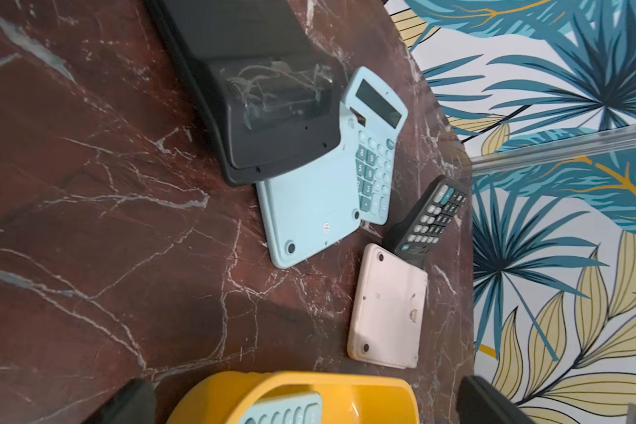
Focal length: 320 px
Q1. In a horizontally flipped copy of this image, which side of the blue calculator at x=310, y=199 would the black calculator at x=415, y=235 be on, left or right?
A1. left

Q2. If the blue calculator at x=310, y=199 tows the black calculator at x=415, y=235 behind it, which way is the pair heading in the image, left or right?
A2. left

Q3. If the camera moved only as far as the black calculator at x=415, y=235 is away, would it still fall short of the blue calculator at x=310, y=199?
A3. no

